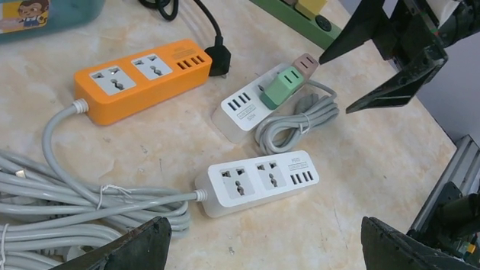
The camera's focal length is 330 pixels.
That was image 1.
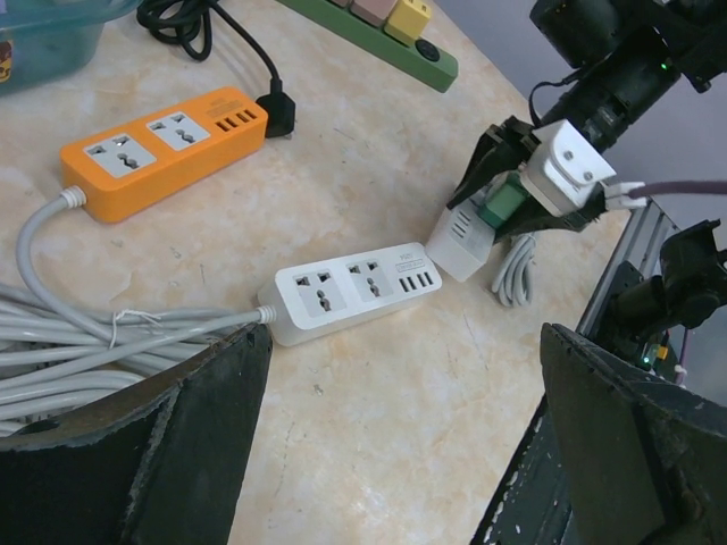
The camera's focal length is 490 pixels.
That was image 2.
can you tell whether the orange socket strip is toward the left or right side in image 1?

Left

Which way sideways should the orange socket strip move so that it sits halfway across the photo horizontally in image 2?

Right

